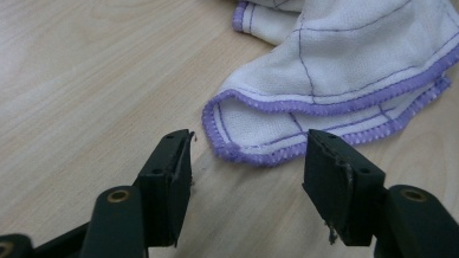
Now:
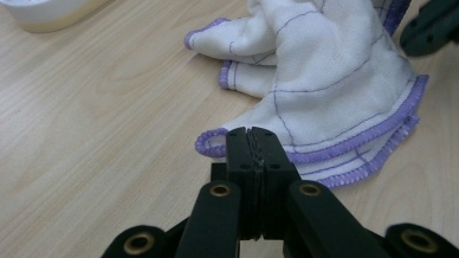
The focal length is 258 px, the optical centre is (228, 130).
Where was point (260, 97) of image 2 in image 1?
[277, 44]
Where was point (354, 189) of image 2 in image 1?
[367, 150]
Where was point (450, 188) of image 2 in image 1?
out of view
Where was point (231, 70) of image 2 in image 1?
[247, 11]
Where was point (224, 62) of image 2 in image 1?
[239, 2]
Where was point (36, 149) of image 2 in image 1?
[14, 67]
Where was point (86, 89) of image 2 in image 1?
[79, 11]
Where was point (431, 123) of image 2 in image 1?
[454, 94]
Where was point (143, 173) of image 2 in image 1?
[137, 106]
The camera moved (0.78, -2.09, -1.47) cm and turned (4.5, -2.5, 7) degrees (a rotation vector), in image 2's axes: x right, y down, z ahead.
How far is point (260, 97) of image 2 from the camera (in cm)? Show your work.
Same point in image 1: (277, 44)
Lens distortion: small
With the camera's turn undone = (277, 44) rotated by (-4.5, 2.5, -7) degrees = (278, 59)
Parallax in y = 59 − 97 = -38 px
Pixels from centre = 59 − 130 = -71 px
Depth = (focal length × move down − pixels from centre × move ahead) / parallax = (258 × (-2.09) − (-71) × (-1.47)) / (-38) = (-539.22 − 104.37) / (-38) = -643.59 / (-38) = 16.9 cm
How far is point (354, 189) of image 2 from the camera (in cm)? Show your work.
Same point in image 1: (367, 150)
Lens distortion: small
With the camera's turn undone = (367, 150) rotated by (-4.5, 2.5, -7) degrees = (386, 153)
Parallax in y = 153 − 189 = -36 px
Pixels from centre = 153 − 130 = 23 px
Depth = (focal length × move down − pixels from centre × move ahead) / parallax = (258 × (-2.09) − 23 × (-1.47)) / (-36) = (-539.22 − (-33.81)) / (-36) = -505.41 / (-36) = 14.0 cm
